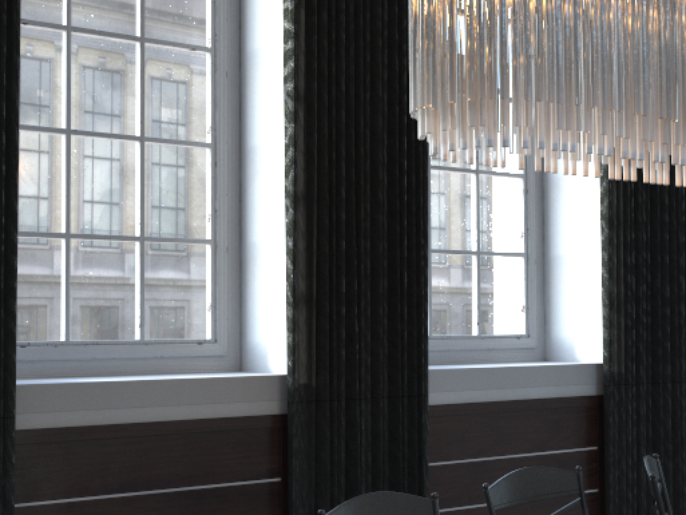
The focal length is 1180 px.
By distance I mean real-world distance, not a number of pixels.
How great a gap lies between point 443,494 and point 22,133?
196cm

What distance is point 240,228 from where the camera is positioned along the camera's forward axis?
4.32 m

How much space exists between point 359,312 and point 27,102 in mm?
1298

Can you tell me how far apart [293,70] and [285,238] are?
563mm

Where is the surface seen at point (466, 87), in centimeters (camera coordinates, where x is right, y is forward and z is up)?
(22, 207, 30)

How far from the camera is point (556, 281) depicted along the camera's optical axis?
5.13m

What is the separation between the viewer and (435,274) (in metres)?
4.86

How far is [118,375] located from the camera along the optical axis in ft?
13.2

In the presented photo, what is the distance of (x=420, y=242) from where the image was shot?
4256 mm

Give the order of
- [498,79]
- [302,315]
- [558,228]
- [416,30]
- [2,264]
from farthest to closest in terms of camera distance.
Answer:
[558,228] → [302,315] → [2,264] → [498,79] → [416,30]

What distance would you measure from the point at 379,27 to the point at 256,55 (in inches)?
17.9

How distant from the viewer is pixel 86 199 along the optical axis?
13.1 feet

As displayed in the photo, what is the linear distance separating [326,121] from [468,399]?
1.21 metres

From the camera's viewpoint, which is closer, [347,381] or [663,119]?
[663,119]

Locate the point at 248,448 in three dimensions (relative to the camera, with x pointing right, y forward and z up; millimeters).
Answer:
(-311, 3900, -628)

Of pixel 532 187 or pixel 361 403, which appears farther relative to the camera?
pixel 532 187

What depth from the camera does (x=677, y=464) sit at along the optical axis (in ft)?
16.4

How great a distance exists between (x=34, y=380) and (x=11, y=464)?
0.39 meters

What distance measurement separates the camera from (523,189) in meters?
5.14

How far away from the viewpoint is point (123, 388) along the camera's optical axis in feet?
12.0

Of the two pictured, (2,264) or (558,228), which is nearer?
(2,264)

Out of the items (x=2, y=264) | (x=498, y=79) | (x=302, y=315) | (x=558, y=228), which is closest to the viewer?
(x=498, y=79)

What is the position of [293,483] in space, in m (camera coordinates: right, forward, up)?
(-0.16, 3.90, -0.74)
